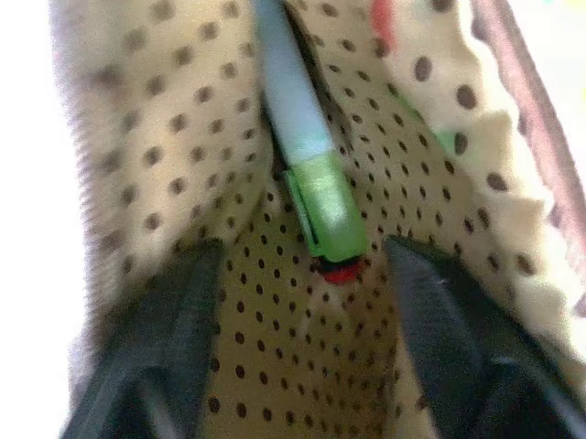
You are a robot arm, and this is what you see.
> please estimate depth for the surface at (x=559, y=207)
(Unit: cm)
6.1 cm
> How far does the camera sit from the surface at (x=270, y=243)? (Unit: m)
0.151 m
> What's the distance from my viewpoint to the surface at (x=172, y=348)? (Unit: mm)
61 mm
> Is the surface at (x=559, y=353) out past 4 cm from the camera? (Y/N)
Y
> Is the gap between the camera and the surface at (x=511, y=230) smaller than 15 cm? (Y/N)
Y
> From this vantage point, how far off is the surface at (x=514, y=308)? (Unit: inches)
2.6 in
